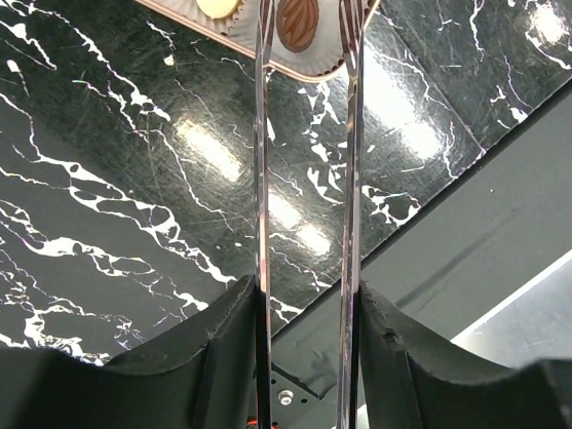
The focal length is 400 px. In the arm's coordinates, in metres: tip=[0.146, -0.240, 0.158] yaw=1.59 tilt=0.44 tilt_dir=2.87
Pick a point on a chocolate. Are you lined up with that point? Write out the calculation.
Chocolate: at (297, 17)
Spot straight below the gripper: (283, 169)
Error right in the image: about 0.008 m
Error up in the image: about 0.094 m
Image right, in the arm's axes = (cos(yaw), sin(yaw)) = (cos(1.59), sin(1.59)) = (-0.019, 1.000)
Image up, in the arm's axes = (-sin(yaw), cos(yaw)) = (-1.000, -0.019)
Move = error right * image right + error up * image up = 0.008 * (-0.019, 1.000) + 0.094 * (-1.000, -0.019) = (-0.094, 0.006) m
Target = tip + move = (0.146, -0.240) + (-0.094, 0.006) = (0.052, -0.234) m
Distance to move = sqrt((-0.094)^2 + 0.006^2) = 0.094 m
Lined up (within 0.02 m)? 0.094 >= 0.02, so no
